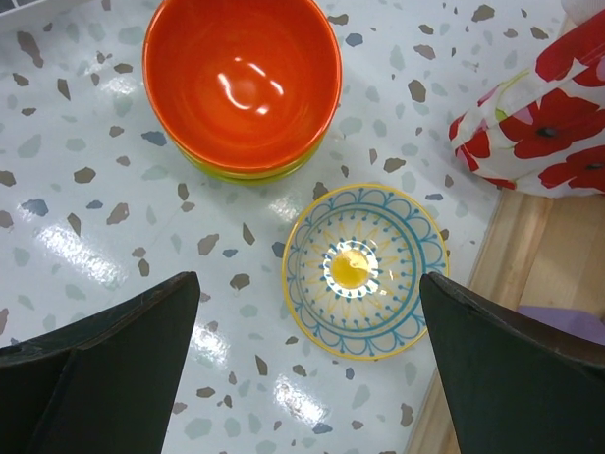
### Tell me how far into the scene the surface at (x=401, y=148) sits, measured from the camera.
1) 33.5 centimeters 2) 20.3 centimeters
1)

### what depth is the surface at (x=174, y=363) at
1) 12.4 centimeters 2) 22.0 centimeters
1)

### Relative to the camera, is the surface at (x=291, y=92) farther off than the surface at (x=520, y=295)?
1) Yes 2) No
2)

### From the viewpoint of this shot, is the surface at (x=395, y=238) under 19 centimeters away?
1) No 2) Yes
1)

